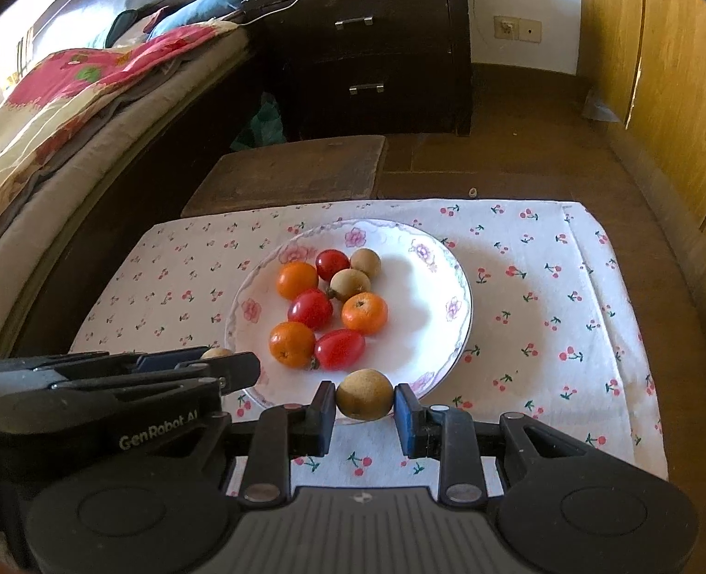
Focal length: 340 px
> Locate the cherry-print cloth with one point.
567,313
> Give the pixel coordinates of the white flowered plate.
432,313
